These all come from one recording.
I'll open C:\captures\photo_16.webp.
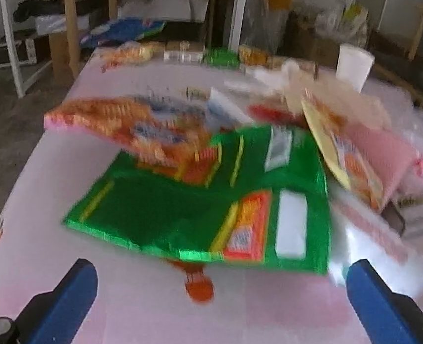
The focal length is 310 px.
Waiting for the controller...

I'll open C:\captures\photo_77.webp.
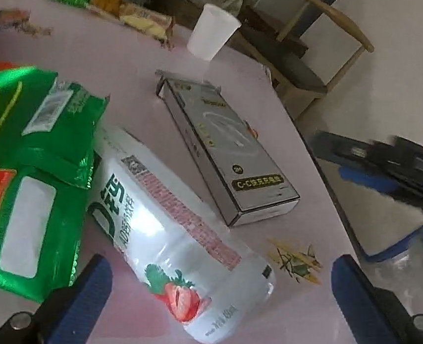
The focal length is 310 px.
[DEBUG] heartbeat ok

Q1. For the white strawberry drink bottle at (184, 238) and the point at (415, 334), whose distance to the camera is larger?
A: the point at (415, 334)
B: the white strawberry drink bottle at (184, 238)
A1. B: the white strawberry drink bottle at (184, 238)

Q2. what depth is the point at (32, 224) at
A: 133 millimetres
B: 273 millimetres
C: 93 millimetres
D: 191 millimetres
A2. A: 133 millimetres

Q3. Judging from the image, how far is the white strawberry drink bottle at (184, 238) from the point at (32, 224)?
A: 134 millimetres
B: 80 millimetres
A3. B: 80 millimetres

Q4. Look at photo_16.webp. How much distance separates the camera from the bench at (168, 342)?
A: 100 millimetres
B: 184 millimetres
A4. B: 184 millimetres

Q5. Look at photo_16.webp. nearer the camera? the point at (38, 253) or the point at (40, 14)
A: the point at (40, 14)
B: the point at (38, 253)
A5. B: the point at (38, 253)

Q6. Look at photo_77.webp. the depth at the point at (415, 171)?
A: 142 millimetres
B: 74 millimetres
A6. A: 142 millimetres

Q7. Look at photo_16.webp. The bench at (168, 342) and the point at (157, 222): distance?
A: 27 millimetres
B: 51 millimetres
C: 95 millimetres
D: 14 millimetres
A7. C: 95 millimetres

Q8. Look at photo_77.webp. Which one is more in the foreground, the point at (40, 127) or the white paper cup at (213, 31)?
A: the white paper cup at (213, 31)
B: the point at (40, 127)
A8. B: the point at (40, 127)

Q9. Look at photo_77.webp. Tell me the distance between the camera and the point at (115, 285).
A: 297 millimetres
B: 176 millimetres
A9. B: 176 millimetres

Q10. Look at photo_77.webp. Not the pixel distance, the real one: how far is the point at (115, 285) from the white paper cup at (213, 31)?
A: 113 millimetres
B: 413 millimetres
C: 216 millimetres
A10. B: 413 millimetres

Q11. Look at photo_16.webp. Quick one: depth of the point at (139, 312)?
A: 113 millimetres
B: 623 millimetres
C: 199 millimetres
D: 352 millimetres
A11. C: 199 millimetres

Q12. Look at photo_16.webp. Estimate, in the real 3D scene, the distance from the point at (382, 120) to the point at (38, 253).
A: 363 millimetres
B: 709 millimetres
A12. A: 363 millimetres

